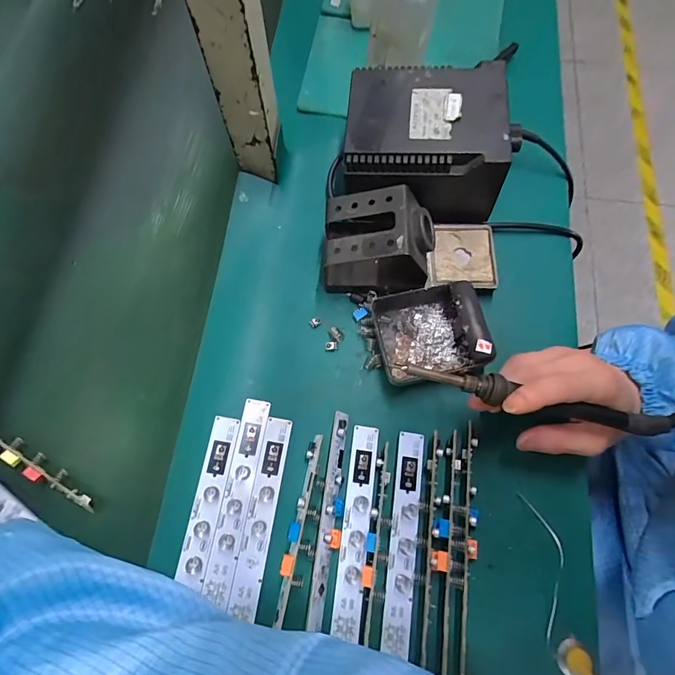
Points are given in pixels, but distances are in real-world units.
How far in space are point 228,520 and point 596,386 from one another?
29.1 cm

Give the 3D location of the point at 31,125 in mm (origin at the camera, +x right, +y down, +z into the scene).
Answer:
(-346, -240, 453)

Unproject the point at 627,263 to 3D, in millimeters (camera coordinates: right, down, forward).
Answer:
(830, -210, 1143)

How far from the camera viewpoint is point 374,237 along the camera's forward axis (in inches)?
13.01

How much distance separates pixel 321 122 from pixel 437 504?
40.4 cm

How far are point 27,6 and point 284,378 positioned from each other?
0.582 m

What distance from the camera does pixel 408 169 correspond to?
1.119 ft

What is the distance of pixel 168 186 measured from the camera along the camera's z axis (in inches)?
16.30

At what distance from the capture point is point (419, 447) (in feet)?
1.092

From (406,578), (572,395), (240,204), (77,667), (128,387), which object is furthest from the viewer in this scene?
(128,387)

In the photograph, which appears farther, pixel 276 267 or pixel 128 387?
pixel 128 387

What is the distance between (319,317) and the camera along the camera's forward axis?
1.236ft

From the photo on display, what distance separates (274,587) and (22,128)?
1.788ft

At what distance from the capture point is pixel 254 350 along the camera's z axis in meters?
0.369

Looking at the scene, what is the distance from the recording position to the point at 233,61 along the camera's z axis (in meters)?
0.299

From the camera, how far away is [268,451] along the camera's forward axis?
33.3cm

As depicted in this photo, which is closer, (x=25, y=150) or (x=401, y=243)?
(x=401, y=243)

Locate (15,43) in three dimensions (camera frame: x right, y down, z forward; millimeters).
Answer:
(-386, -352, 479)

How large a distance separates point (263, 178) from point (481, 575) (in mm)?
410

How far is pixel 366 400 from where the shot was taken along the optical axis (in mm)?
354

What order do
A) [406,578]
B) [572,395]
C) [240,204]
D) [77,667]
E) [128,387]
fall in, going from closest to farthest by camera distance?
[77,667] → [572,395] → [406,578] → [240,204] → [128,387]

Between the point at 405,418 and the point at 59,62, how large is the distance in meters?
0.567

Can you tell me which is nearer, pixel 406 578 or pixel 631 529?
pixel 406 578
